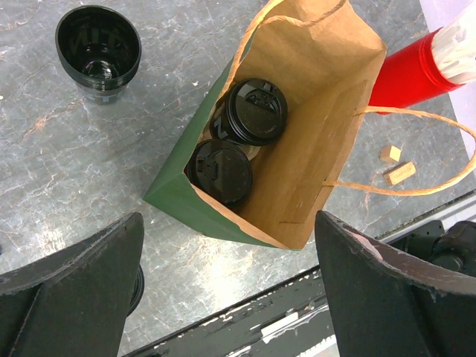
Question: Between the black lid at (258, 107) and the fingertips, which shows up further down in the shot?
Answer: the fingertips

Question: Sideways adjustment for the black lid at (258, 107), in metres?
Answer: right 0.038m

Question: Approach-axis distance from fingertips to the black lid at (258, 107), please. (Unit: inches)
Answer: 10.0in

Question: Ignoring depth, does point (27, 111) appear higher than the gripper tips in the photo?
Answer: yes

